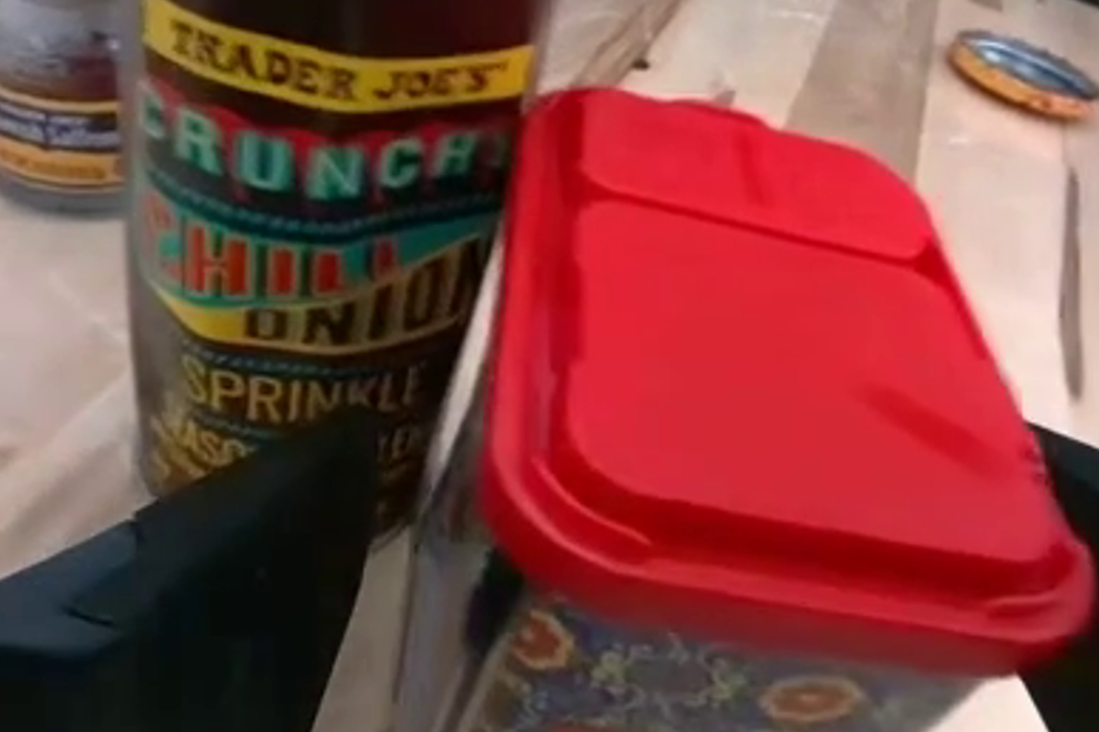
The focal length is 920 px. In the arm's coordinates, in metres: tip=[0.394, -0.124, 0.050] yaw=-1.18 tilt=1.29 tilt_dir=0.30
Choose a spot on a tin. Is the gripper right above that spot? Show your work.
Tin: at (756, 387)
Where the gripper would land: (637, 453)
Offset right in the image ≈ -0.005 m (as if seen from straight overhead; perspective puts the point's pixel right of the landing spot)
Offset up in the image ≈ -0.024 m (as if seen from straight overhead; perspective puts the point's pixel above the landing spot)
Image right, in the arm's axes = (cos(yaw), sin(yaw)) = (cos(-1.18), sin(-1.18)) = (0.381, -0.925)
Image up, in the arm's axes = (-sin(yaw), cos(yaw)) = (0.925, 0.381)
Move = offset right × image right + offset up × image up = -0.005 × (0.381, -0.925) + (-0.024) × (0.925, 0.381) = (-0.024, -0.005) m
Target = tip + move = (0.394, -0.124) + (-0.024, -0.005) = (0.370, -0.129) m
Length of the move = √((-0.024)² + (-0.005)²) = 0.025 m
Lined up (within 0.02 m)? 0.025 ≥ 0.02, so no
